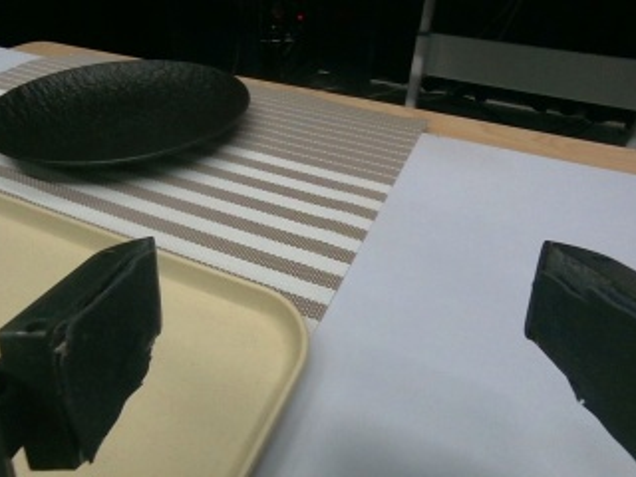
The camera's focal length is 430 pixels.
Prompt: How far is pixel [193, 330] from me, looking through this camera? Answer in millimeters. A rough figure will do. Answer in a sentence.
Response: The distance from the camera to pixel [193, 330] is 200 mm.

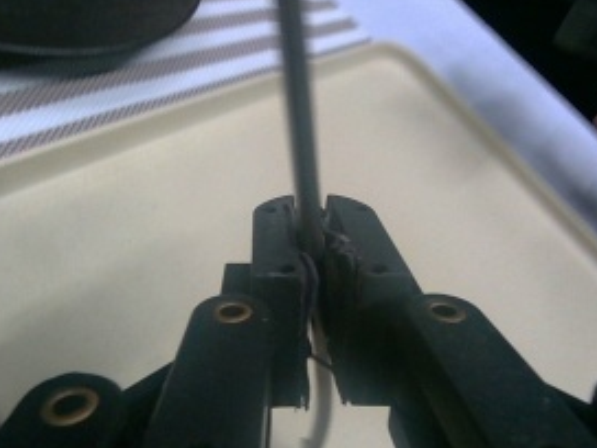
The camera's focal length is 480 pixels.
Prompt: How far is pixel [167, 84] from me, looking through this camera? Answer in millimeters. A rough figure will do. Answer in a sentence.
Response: The distance from the camera to pixel [167, 84] is 233 mm.

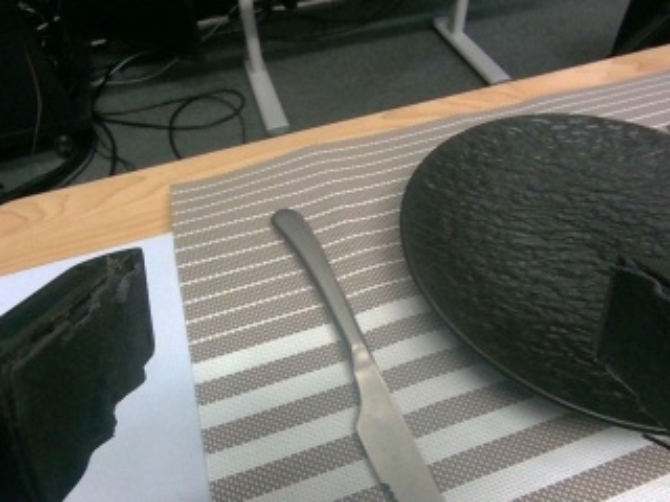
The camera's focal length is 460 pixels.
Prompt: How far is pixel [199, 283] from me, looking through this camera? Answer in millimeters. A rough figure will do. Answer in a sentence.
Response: The distance from the camera to pixel [199, 283] is 253 mm.

